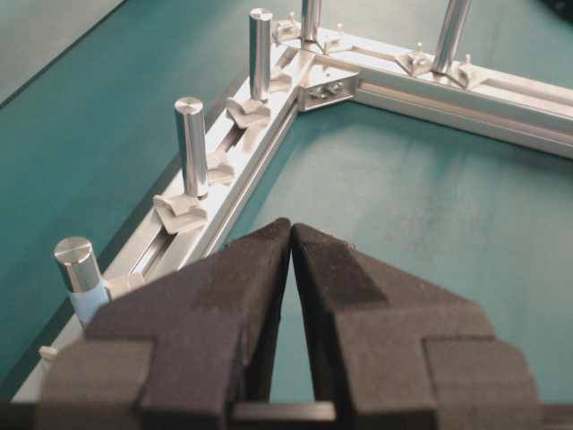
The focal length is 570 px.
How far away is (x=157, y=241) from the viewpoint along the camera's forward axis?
25.7 centimetres

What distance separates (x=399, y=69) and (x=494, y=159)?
0.08 meters

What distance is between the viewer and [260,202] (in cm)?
30.4

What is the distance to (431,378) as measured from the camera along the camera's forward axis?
0.07 meters

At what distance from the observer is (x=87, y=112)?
13.61 inches

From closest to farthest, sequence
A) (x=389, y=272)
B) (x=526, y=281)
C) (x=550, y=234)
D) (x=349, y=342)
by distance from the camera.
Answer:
1. (x=349, y=342)
2. (x=389, y=272)
3. (x=526, y=281)
4. (x=550, y=234)

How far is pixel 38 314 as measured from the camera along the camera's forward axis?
0.25 m

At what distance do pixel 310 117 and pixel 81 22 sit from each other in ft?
0.61

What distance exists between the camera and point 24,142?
32.5 centimetres

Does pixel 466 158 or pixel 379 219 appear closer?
pixel 379 219

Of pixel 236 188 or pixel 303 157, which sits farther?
pixel 303 157

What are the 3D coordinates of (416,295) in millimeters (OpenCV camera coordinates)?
(22, 13, 87)

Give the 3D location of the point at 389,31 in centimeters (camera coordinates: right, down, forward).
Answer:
(8.4, -13.3, 42.4)

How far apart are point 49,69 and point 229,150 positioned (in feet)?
0.51

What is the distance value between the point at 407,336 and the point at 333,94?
0.29m

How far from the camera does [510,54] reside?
0.41 m

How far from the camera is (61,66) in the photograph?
1.228 ft

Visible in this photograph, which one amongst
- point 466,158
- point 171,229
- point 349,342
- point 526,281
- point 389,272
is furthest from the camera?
point 466,158

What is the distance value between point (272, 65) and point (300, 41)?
0.107 feet

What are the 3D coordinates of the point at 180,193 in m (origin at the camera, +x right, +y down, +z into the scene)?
(-0.045, -0.009, 0.267)

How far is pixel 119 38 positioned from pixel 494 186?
269 millimetres

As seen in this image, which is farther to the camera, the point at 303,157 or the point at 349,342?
the point at 303,157

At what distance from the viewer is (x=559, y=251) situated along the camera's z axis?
29.4cm
